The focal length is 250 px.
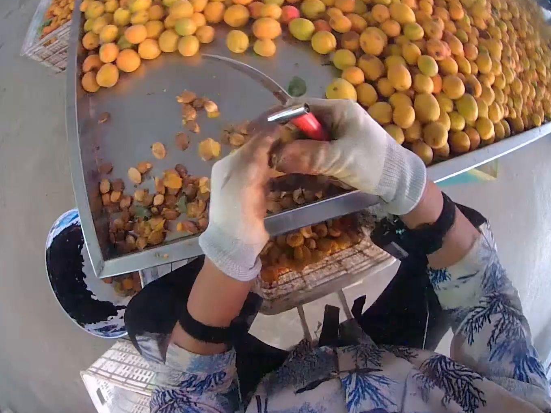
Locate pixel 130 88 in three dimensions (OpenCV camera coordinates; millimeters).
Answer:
(-251, -211, 350)

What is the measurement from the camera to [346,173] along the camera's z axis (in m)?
0.19

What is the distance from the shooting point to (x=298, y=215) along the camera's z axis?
12.70 inches

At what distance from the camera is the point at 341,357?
289 mm

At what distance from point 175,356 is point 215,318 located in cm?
7.4

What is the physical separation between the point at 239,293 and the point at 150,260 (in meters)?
0.16

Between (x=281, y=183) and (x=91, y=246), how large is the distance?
0.31 metres

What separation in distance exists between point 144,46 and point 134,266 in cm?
37.5

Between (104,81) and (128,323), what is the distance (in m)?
0.41

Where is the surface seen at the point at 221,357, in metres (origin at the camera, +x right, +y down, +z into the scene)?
(-0.055, 0.168, 0.233)

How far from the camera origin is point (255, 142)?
17.8 centimetres

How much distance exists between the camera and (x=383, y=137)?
0.19 meters

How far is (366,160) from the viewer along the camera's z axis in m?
0.18

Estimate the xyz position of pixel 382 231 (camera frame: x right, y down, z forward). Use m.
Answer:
(0.125, 0.030, 0.272)

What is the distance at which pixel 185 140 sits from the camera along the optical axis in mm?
358

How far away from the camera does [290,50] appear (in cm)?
38.3

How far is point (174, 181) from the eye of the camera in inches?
14.03
